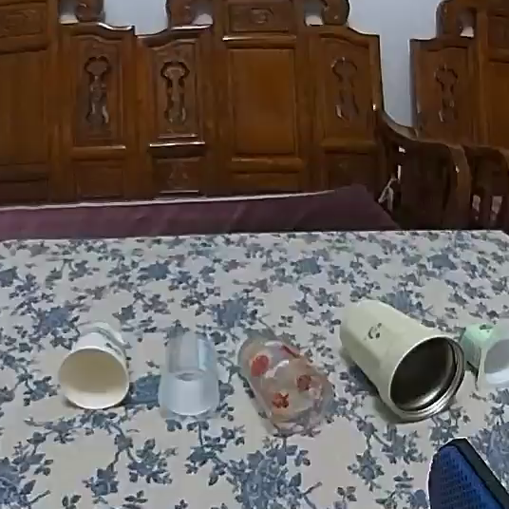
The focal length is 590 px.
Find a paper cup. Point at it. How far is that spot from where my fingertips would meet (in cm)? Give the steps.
Where the fingertips would meet: pixel (195, 436), depth ≈ 13.1 cm
Paper cup: pixel (94, 374), depth ≈ 57.1 cm
Forward = object depth - fingertip depth = 57.1 - 13.1 = 44.0 cm
Right of the fingertips ≈ -10.1 cm
Down from the fingertips ≈ 5.5 cm
Straight-line distance = √(forward² + right² + down²) = √(44.0² + (-10.1)² + 5.5²) = 45.5 cm
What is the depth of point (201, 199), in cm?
158.0
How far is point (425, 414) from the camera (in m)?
0.540
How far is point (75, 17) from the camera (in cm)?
155.1
